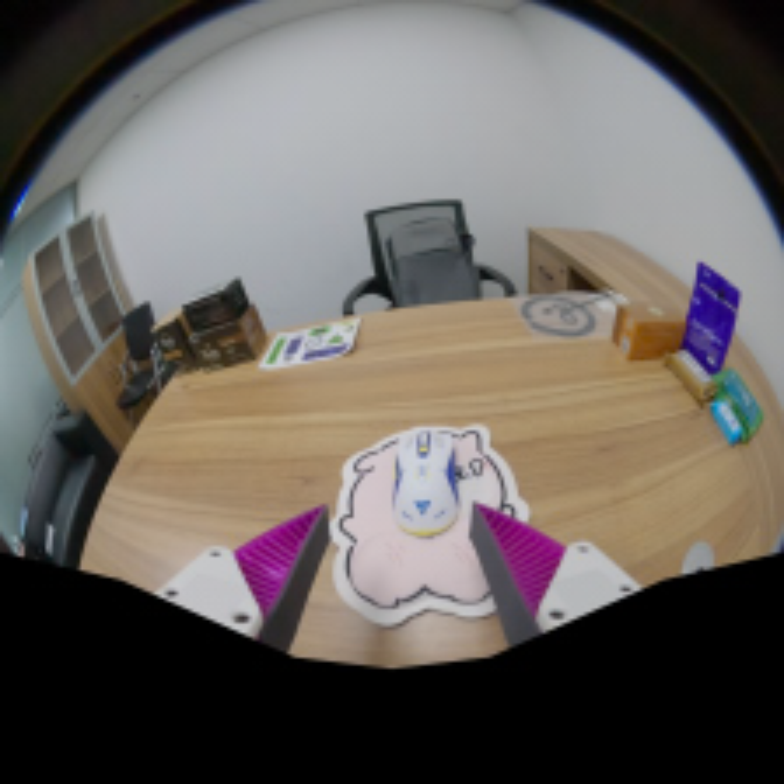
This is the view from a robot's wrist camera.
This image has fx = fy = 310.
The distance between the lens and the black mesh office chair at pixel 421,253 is 43.0 in.
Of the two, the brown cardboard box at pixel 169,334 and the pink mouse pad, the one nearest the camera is the pink mouse pad.
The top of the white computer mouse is 1.6 in above the work surface.
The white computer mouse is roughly 2.2 in across.
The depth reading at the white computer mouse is 10.5 in.
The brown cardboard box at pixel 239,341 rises 3.2 in from the work surface.
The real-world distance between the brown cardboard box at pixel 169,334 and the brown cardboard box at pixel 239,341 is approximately 8.1 in.
